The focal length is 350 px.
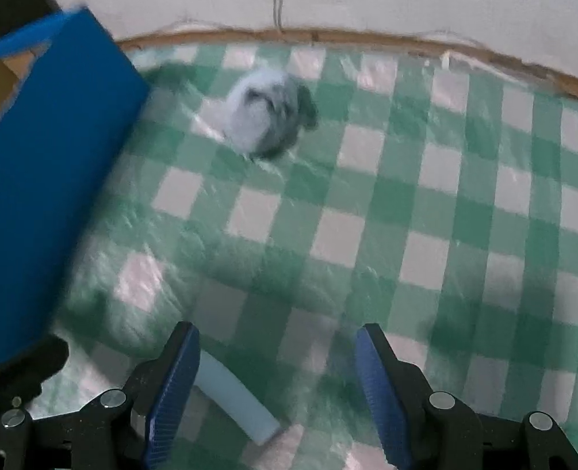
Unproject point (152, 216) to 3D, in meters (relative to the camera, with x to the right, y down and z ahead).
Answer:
(-0.099, -0.014, 0.245)

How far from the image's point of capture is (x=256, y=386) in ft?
0.666

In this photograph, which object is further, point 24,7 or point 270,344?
point 24,7

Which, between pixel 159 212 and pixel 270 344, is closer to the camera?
pixel 270 344

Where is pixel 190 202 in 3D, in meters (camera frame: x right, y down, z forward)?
(-0.071, -0.024, 0.249)

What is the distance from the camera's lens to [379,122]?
0.252 metres

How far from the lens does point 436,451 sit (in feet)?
0.206

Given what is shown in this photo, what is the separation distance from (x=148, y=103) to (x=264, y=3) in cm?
65.1

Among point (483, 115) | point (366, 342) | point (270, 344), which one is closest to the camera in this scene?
point (366, 342)

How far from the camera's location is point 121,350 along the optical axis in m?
0.213

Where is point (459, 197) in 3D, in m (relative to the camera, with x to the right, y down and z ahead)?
(0.120, -0.027, 0.230)

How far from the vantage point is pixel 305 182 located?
0.814 feet

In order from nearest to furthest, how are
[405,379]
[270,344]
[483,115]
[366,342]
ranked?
[405,379]
[366,342]
[270,344]
[483,115]

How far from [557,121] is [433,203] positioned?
0.474 ft

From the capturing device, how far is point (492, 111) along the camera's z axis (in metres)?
0.235

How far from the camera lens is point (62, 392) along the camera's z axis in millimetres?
199

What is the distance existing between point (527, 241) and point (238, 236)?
0.206 metres

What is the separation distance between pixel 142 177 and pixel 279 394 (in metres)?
0.185

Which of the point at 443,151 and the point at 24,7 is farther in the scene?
the point at 24,7

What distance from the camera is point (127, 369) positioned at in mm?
208

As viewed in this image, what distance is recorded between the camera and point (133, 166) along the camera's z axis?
0.257 metres

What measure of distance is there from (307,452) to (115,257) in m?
0.184
